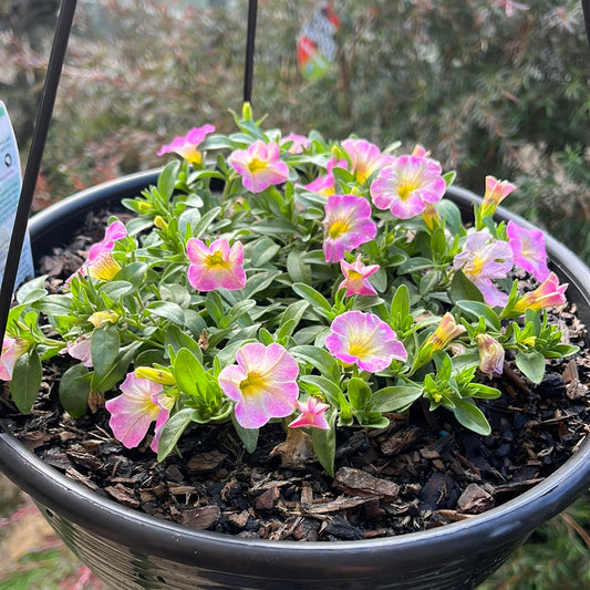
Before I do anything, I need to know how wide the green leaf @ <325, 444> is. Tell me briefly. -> Somewhere near 0.4 inches.
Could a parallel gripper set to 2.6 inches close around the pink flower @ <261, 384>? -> yes
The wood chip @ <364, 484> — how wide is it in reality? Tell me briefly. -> 0.3 inches, roughly.
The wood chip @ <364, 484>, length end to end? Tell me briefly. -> Around 1.0 inches, longest side.
